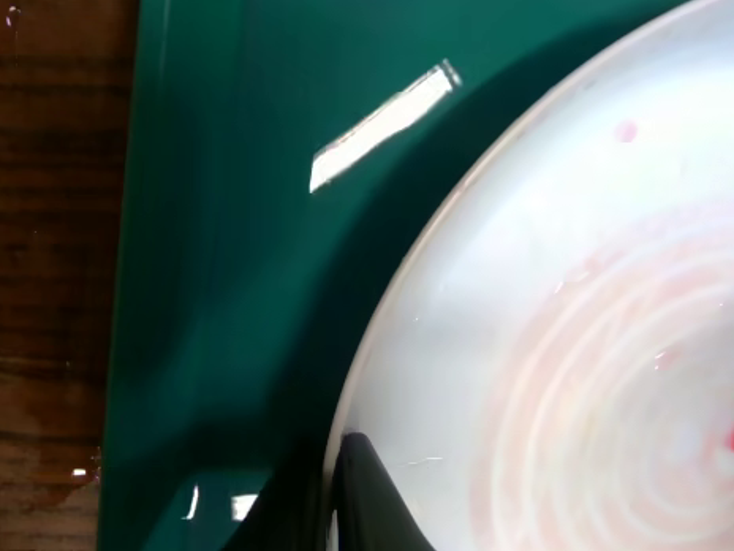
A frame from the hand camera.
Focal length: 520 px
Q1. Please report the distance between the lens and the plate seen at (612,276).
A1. 104 millimetres.

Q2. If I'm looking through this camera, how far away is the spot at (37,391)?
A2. 87 millimetres.

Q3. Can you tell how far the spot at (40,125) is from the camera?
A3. 79 millimetres.

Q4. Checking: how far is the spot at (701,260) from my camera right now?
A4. 108 millimetres.

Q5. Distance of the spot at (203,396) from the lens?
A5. 92 millimetres.

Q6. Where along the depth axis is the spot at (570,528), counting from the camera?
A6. 115 millimetres.

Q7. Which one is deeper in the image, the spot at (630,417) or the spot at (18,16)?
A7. The spot at (630,417).

